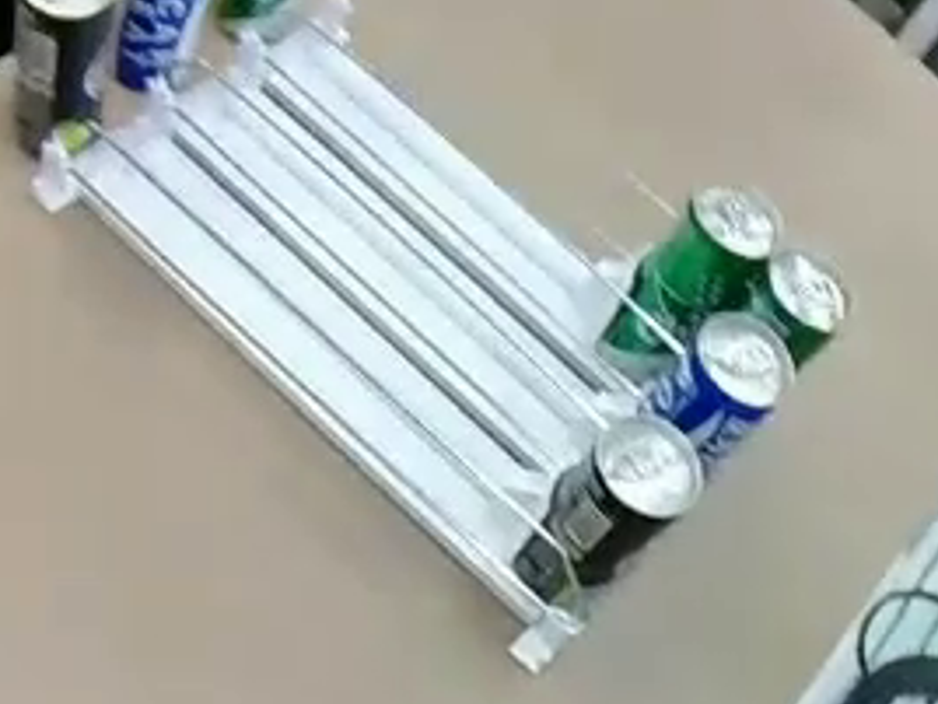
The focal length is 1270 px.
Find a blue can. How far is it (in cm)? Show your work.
Pixel: (733, 373)
Opposite edges: (689, 345), (761, 421)
Size in pixels = √((761 - 689)² + (421 - 345)²) = 105 px
Real size ≈ 4.9 cm
Distance = focal length × real size / size in pixels = 1270 × 4.9 / 105 = 59.3 cm
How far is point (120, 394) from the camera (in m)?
0.62
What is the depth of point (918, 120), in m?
0.99
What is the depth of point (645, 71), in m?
0.88
